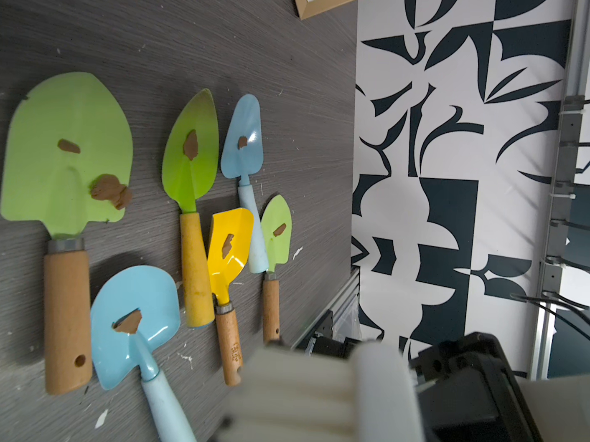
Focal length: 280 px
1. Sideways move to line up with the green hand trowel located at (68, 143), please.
left by 0.164 m
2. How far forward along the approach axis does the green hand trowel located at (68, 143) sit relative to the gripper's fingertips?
approximately 0.118 m
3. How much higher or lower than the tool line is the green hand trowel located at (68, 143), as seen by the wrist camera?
up by 0.036 m
